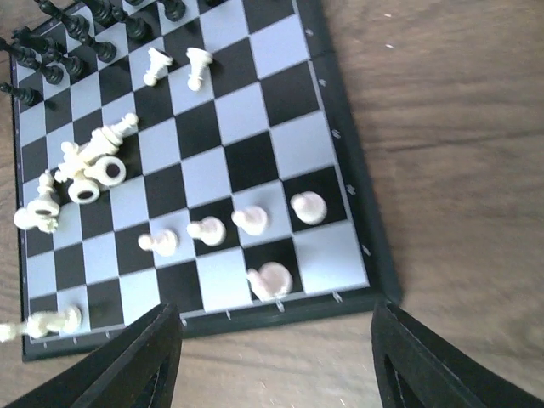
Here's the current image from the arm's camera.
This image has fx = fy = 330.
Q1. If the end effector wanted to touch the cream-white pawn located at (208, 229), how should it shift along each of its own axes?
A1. 1.5 inches to the left; 0.9 inches down; 3.7 inches forward

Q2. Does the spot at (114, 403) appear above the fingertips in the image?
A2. no

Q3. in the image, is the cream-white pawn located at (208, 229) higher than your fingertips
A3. yes

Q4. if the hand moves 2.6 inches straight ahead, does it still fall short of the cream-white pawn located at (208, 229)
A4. yes

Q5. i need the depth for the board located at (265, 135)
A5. 7.7 inches

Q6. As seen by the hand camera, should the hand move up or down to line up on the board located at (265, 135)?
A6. up

